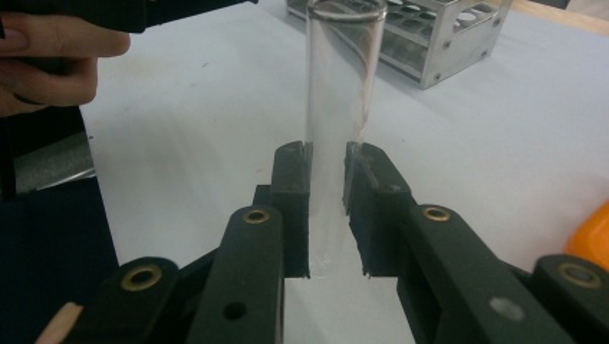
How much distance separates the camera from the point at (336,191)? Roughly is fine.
Approx. 8 centimeters.
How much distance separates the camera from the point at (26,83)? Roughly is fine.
Approx. 18 centimeters.
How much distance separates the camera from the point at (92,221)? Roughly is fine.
Approx. 26 centimeters.
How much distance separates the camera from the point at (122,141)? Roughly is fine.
Approx. 26 centimeters.
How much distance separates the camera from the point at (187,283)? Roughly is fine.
Approx. 6 centimeters.
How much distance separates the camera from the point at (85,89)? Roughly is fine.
Approx. 20 centimeters.
